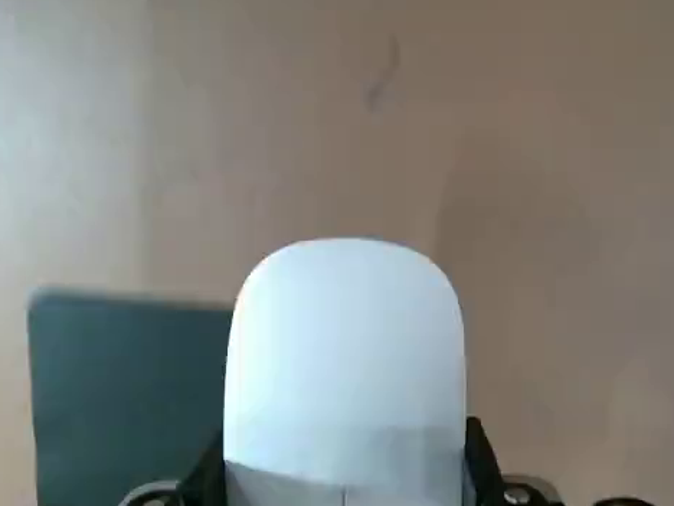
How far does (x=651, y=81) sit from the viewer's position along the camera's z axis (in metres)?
0.162

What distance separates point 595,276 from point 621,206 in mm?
24

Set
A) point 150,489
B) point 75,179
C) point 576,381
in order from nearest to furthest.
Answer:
point 150,489 < point 576,381 < point 75,179

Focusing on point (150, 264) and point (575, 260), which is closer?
point (575, 260)

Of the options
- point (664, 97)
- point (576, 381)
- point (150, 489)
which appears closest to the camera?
point (150, 489)

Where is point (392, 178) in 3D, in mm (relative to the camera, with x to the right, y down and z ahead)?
(19, -25, 184)

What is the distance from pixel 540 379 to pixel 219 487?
0.373 ft

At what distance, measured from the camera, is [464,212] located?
0.596 feet

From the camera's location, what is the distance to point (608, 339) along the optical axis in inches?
7.12

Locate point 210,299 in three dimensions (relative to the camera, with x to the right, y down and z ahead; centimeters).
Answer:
(-4.5, 1.6, 20.5)

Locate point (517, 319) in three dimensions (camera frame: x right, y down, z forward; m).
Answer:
(0.062, 0.023, 0.185)

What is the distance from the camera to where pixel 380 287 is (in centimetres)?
13.1

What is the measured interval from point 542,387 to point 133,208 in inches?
6.17

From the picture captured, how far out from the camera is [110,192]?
204mm

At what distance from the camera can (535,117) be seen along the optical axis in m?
0.171

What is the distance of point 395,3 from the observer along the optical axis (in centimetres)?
17.3

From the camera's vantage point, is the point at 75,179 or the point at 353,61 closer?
the point at 353,61

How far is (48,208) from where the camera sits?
0.689ft

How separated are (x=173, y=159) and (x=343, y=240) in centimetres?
9.1

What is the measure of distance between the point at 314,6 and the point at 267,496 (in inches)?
5.64

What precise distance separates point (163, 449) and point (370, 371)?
0.417 feet

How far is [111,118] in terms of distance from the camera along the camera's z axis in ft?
0.651

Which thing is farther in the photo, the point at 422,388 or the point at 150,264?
the point at 150,264
